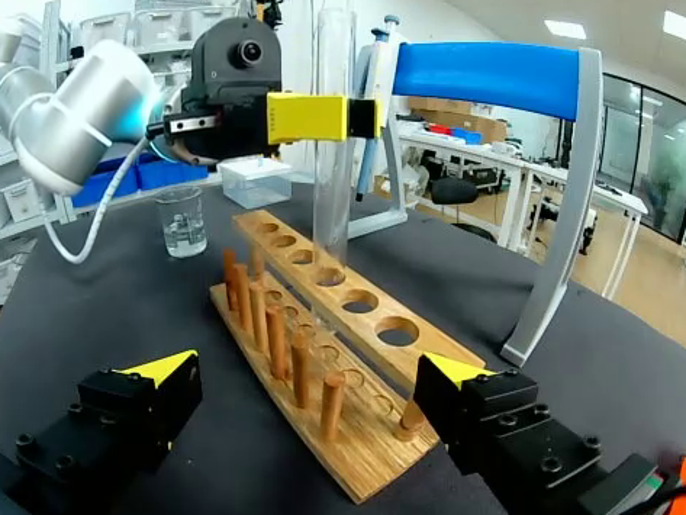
Quick one: depth of the spot at x=551, y=196? Answer: The estimated depth of the spot at x=551, y=196 from the camera is 2.997m.
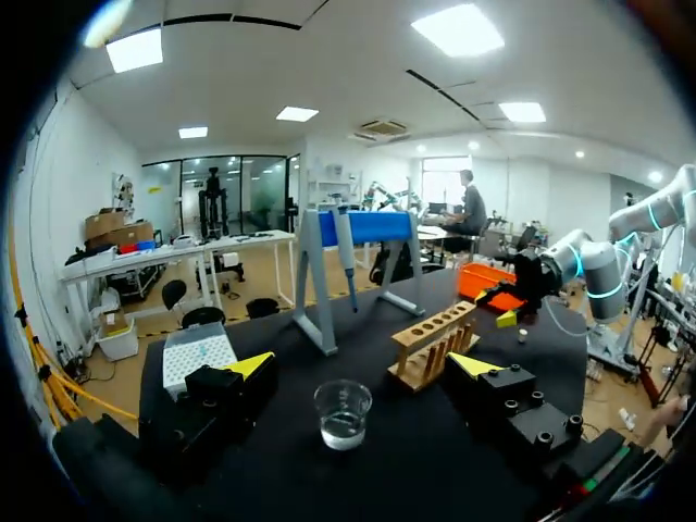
Quick one: depth of the spot at x=326, y=207? Answer: The estimated depth of the spot at x=326, y=207 from the camera is 4.670m.
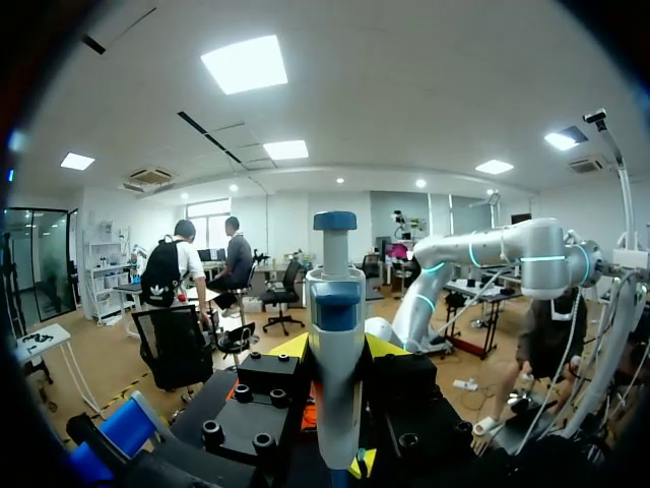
Quick one: depth of the spot at x=419, y=145? Answer: The estimated depth of the spot at x=419, y=145 from the camera is 2.769m.
